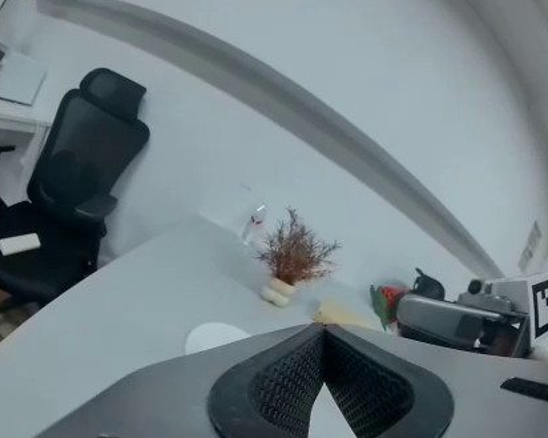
Estimate the real-world distance between the small white round plate @ 218,338 and the spot at 415,225. A rough figure will do.
Answer: 1.22 metres
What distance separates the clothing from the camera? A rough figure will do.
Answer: I can't see the clothing here.
